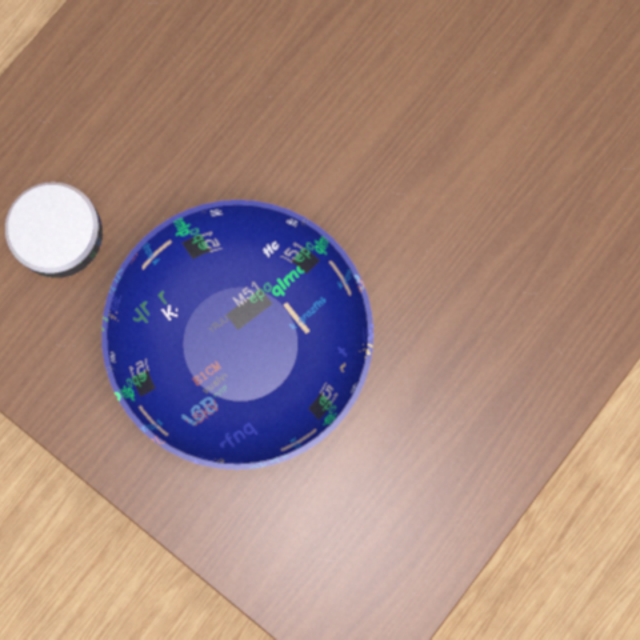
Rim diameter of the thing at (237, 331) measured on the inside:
0.219 m
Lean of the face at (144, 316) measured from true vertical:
43 deg
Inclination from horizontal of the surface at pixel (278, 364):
0 deg
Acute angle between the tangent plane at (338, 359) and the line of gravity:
42 deg
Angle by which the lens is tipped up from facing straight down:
9 deg
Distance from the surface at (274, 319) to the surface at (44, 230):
0.225 m
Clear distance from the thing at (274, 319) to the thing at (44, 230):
0.056 m
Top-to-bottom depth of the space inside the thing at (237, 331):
0.084 m
